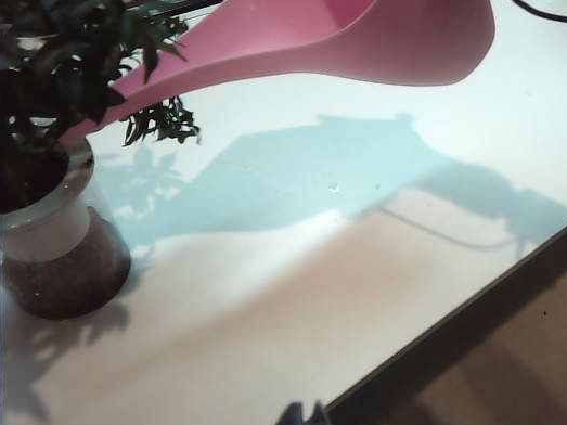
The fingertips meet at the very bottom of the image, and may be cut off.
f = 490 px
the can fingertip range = 28.3 cm.
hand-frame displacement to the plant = Left 12.3 cm / up 3.7 cm / forward 15.5 cm.
